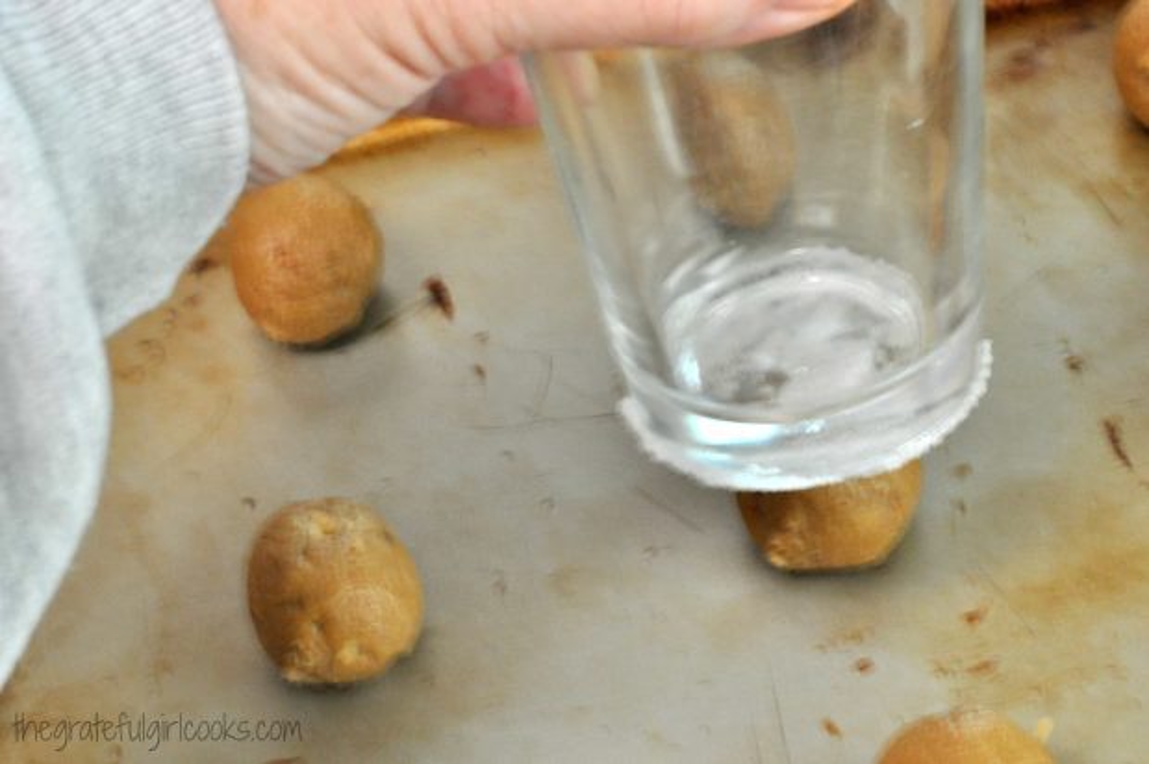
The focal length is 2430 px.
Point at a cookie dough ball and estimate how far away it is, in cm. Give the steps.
Pixel: (332, 592)
Endpoints: (297, 503), (367, 677)
Apparent size = sqrt((367 - 297)^2 + (677 - 503)^2) = 188 px
Physical size ≈ 3.1 cm
Distance from the camera = focal length * physical size / apparent size = 2430 * 3.1 / 188 = 40.1 cm
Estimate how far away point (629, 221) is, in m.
0.40
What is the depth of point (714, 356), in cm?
40.7
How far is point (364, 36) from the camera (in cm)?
34.9
